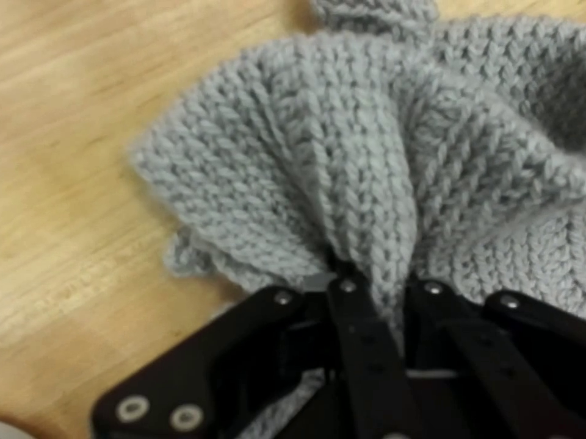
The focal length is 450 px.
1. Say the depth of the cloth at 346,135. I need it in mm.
Approx. 129 millimeters.
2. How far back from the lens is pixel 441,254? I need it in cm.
Approx. 15.1 centimeters.
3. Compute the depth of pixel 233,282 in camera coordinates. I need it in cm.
Approx. 16.6 centimeters.
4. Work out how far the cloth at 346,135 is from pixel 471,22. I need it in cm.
Approx. 6.5 centimeters.
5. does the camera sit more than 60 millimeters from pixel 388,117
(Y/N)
Y.
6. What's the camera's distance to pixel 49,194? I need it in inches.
Approx. 5.7 inches.
